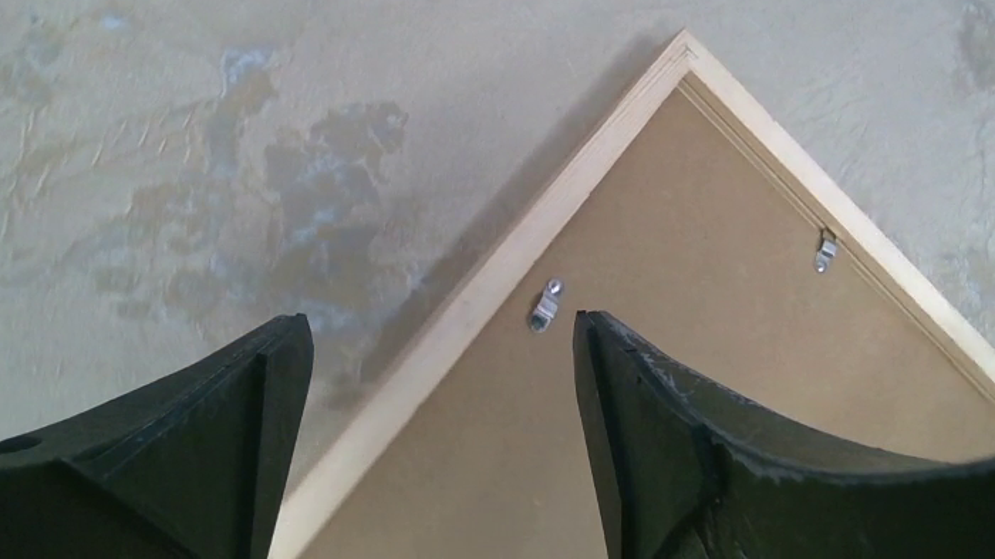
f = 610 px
the small metal clip @ <543, 313> depth value ... 10 inches.
the small metal clip @ <543, 313> left/right of gripper ... Right.
